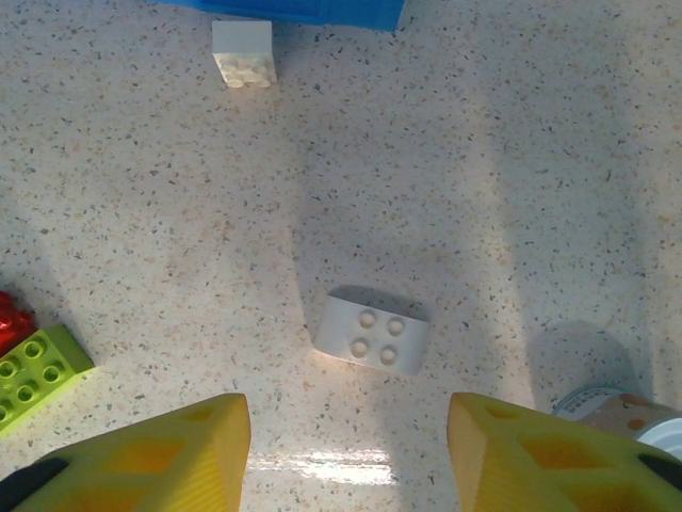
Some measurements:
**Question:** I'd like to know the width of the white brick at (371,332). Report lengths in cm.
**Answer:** roughly 3.1 centimetres

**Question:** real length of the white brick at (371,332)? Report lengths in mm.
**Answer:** roughly 60 millimetres

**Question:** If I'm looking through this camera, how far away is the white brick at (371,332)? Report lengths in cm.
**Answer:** roughly 22.7 centimetres

